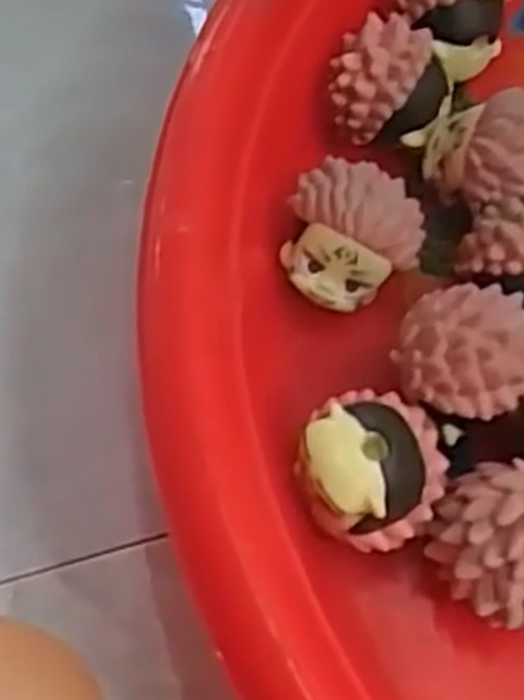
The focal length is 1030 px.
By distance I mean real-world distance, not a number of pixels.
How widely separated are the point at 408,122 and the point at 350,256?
0.096ft

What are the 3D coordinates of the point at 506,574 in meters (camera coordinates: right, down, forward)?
(0.029, 0.026, 0.121)

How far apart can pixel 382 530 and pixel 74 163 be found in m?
0.088

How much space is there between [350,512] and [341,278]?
3.8 cm

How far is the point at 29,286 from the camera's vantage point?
0.166 meters

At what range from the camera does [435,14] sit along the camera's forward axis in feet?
0.547

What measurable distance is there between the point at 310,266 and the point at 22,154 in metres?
0.062

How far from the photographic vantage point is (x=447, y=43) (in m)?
0.168

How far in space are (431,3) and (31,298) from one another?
80 millimetres

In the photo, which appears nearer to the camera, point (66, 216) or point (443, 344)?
point (443, 344)

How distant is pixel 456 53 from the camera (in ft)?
0.557

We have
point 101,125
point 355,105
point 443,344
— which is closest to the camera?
point 443,344

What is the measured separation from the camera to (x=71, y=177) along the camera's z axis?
178 mm

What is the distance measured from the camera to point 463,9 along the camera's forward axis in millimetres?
167

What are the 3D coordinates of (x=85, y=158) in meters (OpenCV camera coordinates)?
(-0.031, -0.033, 0.179)

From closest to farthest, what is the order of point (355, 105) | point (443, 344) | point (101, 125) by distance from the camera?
1. point (443, 344)
2. point (355, 105)
3. point (101, 125)

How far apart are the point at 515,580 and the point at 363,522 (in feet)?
0.065

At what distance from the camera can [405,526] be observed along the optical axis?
129mm

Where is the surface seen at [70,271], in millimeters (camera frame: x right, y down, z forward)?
(-31, -13, 168)

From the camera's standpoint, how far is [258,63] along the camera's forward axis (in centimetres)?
15.4

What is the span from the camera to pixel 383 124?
16.1 cm

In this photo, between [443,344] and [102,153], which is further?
[102,153]
